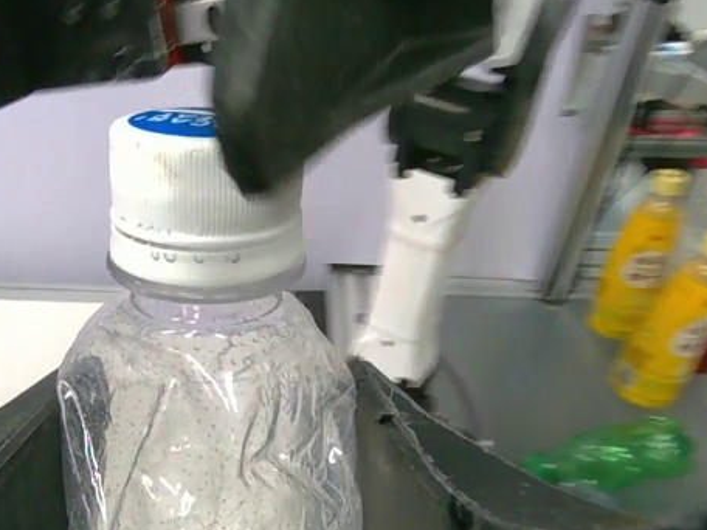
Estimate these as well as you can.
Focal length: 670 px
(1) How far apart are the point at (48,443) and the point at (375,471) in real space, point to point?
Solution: I get 0.053 m.
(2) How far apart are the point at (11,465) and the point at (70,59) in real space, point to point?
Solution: I get 0.109 m.
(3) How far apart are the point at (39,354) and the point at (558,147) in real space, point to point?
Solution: I get 0.688 m.
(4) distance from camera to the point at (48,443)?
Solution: 0.098 m.
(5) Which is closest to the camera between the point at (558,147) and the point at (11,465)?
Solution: The point at (11,465) is nearer the lens.
